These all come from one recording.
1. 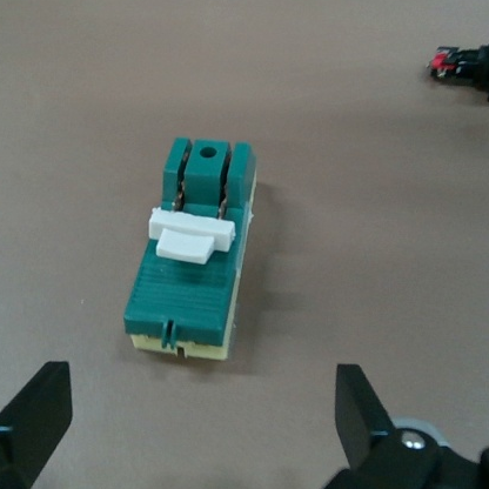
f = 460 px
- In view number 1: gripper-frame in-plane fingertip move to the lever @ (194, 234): Left: 6 mm, up: 52 mm.
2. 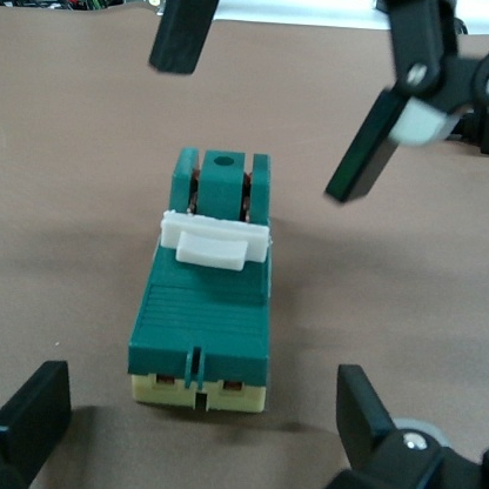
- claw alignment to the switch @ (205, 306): Right: 2 mm, up: 35 mm.
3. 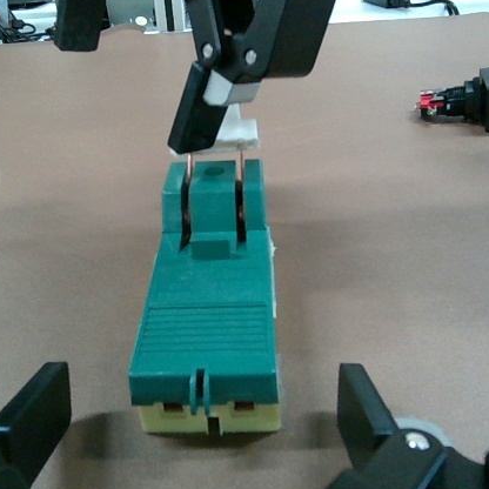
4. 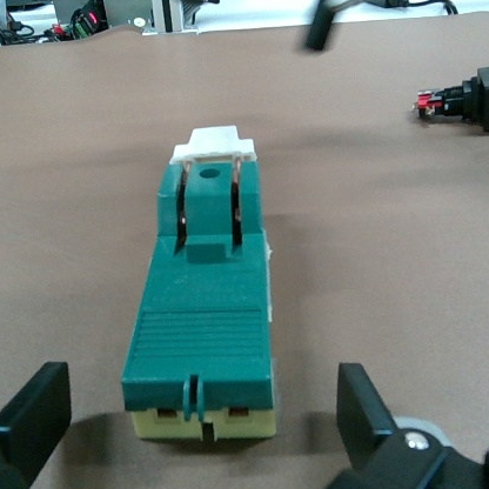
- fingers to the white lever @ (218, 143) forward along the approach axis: 58 mm.
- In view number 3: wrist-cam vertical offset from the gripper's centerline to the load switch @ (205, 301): Up: 36 mm.
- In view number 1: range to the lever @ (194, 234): 200 mm.
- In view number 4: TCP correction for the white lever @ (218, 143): Right: 4 mm, up: 93 mm.
